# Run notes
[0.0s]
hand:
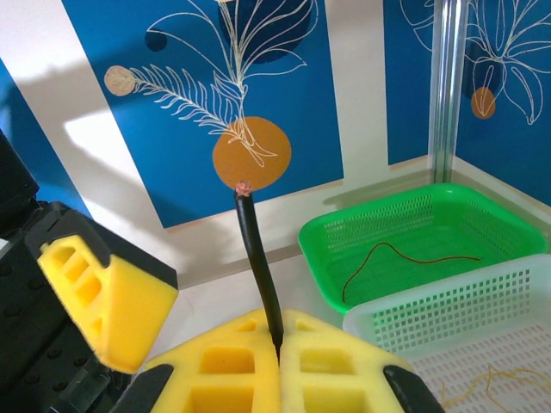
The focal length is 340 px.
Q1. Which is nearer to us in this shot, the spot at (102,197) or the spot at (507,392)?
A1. The spot at (507,392) is the nearer one.

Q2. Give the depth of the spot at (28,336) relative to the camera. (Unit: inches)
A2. I'd estimate 6.5 inches.

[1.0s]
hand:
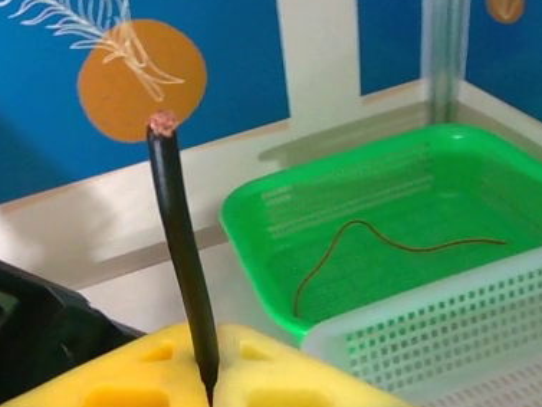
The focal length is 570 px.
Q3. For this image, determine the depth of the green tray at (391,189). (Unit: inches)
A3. It's 31.3 inches away.

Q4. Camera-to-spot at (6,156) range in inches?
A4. It's 26.4 inches away.

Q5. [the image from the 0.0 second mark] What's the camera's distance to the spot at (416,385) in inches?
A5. It's about 2.3 inches away.

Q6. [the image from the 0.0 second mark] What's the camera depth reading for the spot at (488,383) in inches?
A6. Roughly 17.9 inches from the viewpoint.

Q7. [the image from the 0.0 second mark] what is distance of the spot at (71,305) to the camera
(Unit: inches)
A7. Depth: 4.9 inches.

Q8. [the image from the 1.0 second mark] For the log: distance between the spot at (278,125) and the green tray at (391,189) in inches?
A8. roughly 7.0 inches

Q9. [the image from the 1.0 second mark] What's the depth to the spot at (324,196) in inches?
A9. Roughly 30.1 inches.

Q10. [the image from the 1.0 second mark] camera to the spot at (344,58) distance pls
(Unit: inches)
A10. Roughly 30.6 inches from the viewpoint.

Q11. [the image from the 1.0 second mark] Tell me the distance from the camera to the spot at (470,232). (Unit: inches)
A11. About 29.6 inches from the camera.

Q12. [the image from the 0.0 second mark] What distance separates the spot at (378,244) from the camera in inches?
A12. The depth is 26.8 inches.

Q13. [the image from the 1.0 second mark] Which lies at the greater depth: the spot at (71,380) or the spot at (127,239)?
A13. The farther one is the spot at (127,239).

